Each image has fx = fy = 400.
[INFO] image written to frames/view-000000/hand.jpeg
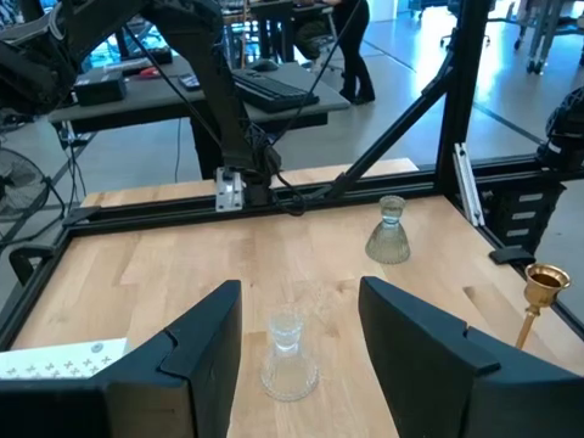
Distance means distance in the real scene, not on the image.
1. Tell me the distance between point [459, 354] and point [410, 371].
They're about 15mm apart.
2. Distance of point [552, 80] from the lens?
4044mm, roughly.
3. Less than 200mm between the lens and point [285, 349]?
No
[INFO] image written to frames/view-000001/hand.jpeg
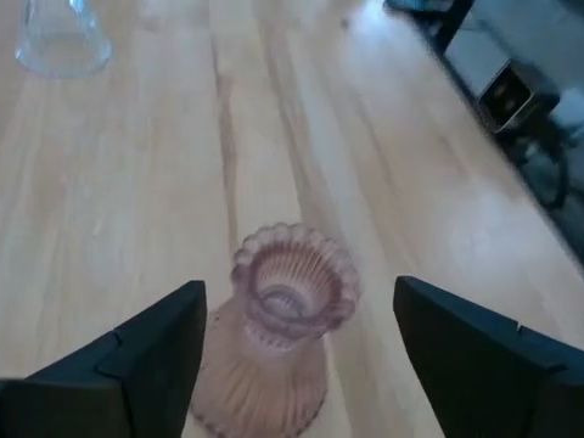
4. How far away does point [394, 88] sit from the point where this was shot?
About 370mm.
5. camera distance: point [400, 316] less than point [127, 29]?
Yes
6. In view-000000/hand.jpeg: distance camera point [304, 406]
426mm.
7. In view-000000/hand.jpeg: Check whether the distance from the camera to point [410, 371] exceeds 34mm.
Yes
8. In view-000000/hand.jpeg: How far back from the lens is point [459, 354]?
65mm.
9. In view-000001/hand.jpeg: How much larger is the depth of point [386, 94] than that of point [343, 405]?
Close to 173mm.
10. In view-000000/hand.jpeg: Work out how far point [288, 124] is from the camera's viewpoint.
The camera is 1061mm from point [288, 124].
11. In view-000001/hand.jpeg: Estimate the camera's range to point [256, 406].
The depth is 166mm.
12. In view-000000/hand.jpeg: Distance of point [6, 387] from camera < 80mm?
Yes
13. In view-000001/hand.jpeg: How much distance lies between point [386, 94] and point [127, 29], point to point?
It comes to 239mm.
